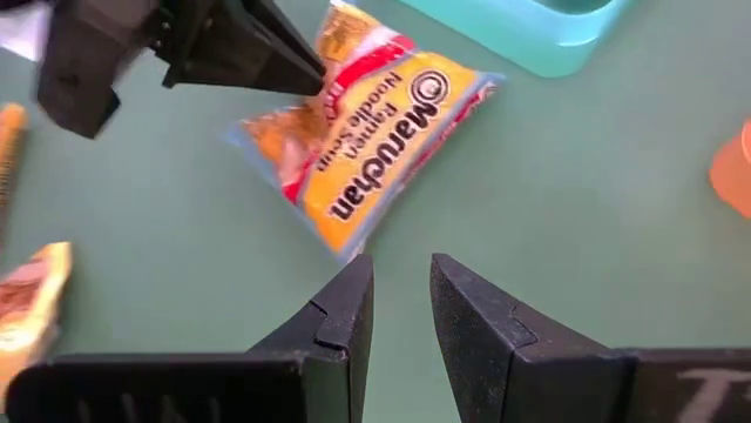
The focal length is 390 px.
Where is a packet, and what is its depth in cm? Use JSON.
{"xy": [337, 148], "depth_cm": 21.4}
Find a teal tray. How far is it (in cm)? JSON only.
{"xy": [546, 33], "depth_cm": 18.8}
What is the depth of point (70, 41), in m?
0.120
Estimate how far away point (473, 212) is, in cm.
22.8
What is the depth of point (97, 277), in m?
0.306
